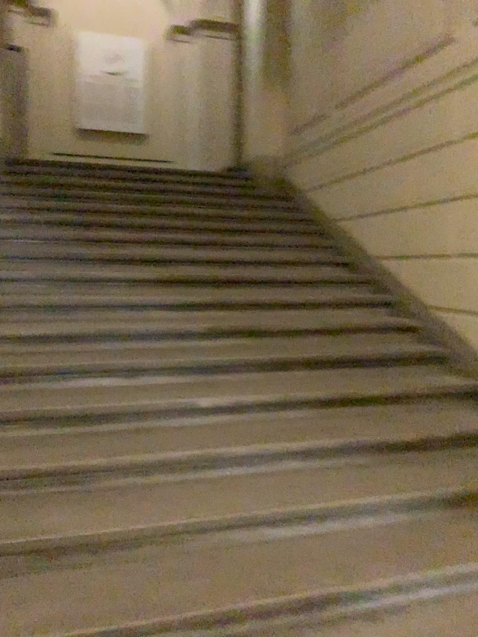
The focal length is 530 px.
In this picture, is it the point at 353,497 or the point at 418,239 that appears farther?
the point at 418,239

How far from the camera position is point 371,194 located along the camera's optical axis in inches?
168

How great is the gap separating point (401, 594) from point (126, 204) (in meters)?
3.83

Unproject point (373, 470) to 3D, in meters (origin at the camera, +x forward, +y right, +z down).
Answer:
(2.38, 0.60, 0.69)

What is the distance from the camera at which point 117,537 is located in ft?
6.23

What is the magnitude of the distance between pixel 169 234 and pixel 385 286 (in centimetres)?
175

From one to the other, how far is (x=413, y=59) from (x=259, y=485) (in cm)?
319

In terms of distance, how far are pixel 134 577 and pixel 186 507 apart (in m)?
0.31

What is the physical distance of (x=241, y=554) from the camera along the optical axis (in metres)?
1.93

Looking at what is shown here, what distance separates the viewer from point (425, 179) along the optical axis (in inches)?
143

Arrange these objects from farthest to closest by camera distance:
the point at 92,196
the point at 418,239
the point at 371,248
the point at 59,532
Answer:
the point at 92,196 > the point at 371,248 > the point at 418,239 > the point at 59,532

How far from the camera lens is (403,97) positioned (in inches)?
153

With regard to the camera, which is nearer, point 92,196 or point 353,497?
point 353,497

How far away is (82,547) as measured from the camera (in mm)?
1913

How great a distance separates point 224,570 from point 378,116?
3579mm

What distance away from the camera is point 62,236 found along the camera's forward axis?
13.5ft

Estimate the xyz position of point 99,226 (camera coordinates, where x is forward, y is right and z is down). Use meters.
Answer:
(4.33, -1.14, -0.73)

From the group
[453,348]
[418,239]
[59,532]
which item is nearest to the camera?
[59,532]

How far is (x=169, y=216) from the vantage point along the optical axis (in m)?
4.62

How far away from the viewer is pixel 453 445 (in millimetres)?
2609

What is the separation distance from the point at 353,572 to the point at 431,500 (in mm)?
584

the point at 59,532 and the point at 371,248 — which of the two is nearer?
the point at 59,532

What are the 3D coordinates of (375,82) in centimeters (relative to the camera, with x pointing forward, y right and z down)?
(424, 108, -187)
